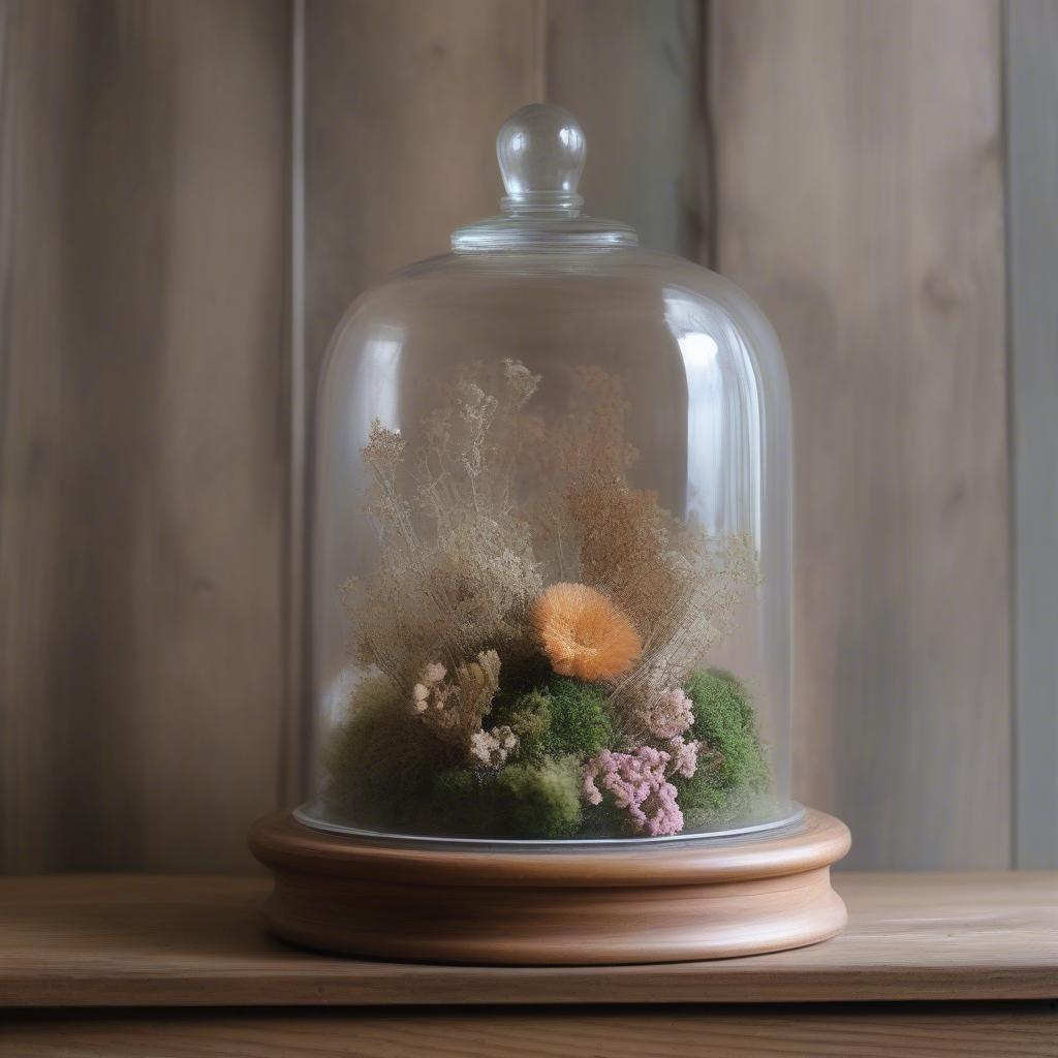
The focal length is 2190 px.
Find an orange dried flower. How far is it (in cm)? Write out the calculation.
Pixel: (584, 632)
Opposite edges: (536, 598), (630, 666)
Size in pixels = sqrt((630 - 536)**2 + (666 - 598)**2) = 116 px
True size ~ 4.8 cm
Distance from the camera = focal length * true size / size in pixels = 2190 * 4.8 / 116 = 90.6 cm
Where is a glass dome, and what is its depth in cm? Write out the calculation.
Pixel: (552, 539)
Opposite edges: (552, 105), (552, 841)
Size in pixels = 841 - 105 = 736 px
True size ~ 32.2 cm
Distance from the camera = focal length * true size / size in pixels = 2190 * 32.2 / 736 = 95.8 cm
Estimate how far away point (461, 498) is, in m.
0.959
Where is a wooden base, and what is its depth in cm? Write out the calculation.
Pixel: (555, 895)
Opposite edges: (271, 895), (842, 904)
Size in pixels = sqrt((842 - 271)**2 + (904 - 895)**2) = 571 px
True size ~ 22.3 cm
Distance from the camera = focal length * true size / size in pixels = 2190 * 22.3 / 571 = 85.5 cm
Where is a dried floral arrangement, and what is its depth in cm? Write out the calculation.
Pixel: (540, 631)
Opposite edges: (469, 369), (591, 835)
Size in pixels = sqrt((591 - 469)**2 + (835 - 369)**2) = 482 px
True size ~ 20.1 cm
Distance from the camera = focal length * true size / size in pixels = 2190 * 20.1 / 482 = 91.3 cm
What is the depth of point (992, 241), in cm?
111.4
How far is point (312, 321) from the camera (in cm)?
109.8
